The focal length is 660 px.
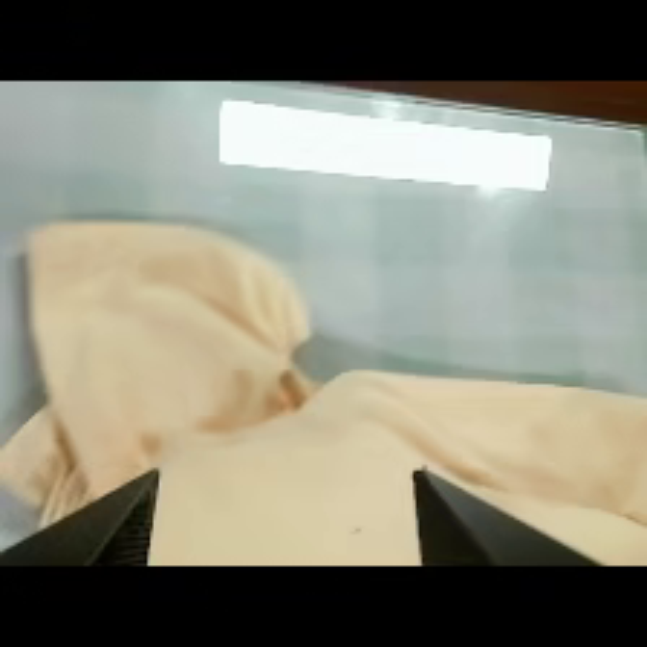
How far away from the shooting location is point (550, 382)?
1.189 ft

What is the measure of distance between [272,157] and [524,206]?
15.1cm

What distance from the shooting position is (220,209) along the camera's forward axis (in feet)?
1.120

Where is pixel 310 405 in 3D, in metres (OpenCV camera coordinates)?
(0.015, 0.023, 0.327)

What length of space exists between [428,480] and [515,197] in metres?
0.260

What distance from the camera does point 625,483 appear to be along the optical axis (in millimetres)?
354

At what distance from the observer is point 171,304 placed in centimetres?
31.8

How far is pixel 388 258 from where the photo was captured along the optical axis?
1.175 ft

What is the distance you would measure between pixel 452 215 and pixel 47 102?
22.3 centimetres

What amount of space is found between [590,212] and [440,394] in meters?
0.161

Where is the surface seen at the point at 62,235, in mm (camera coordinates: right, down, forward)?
(-104, -59, 316)

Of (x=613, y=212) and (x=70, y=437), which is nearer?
(x=70, y=437)

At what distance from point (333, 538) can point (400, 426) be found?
0.212ft

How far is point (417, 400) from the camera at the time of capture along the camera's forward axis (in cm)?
33.4

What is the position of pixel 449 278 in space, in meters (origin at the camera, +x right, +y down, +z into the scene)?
(0.092, -0.044, 0.364)

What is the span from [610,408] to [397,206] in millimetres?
160

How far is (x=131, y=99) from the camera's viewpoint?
1.128ft

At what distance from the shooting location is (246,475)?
308mm

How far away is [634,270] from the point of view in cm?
39.5
